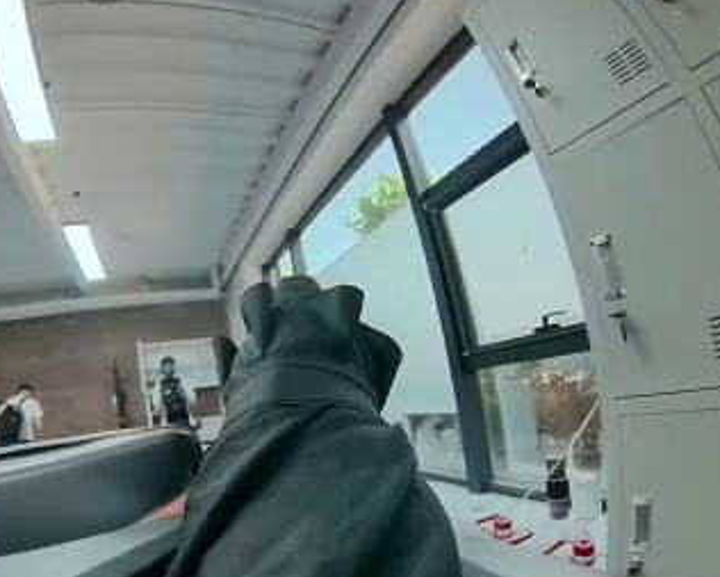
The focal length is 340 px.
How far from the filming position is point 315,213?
3.066 metres

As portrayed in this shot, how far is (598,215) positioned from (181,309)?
175.91 inches

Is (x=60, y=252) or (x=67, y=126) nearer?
(x=67, y=126)

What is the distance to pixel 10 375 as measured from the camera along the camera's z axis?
2.829 metres

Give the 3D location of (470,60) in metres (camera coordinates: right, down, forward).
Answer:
(0.571, -1.129, 1.586)

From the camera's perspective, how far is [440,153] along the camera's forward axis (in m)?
1.821

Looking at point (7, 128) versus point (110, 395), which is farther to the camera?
point (110, 395)

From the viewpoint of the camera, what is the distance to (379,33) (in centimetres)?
162.5

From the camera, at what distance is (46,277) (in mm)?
3101

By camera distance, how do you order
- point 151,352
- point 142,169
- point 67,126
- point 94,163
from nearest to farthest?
1. point 67,126
2. point 94,163
3. point 142,169
4. point 151,352

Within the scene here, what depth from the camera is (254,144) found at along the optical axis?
2516mm

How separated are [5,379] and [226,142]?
3991mm

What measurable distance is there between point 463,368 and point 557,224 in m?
0.790

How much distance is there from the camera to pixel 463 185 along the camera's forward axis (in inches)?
64.52

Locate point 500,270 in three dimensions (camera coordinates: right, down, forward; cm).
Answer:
(63.2, -8.9, 154.7)

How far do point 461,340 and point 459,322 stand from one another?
90 millimetres

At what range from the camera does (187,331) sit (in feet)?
13.216

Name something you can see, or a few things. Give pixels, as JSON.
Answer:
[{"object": "black fabric", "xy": [299, 532]}]
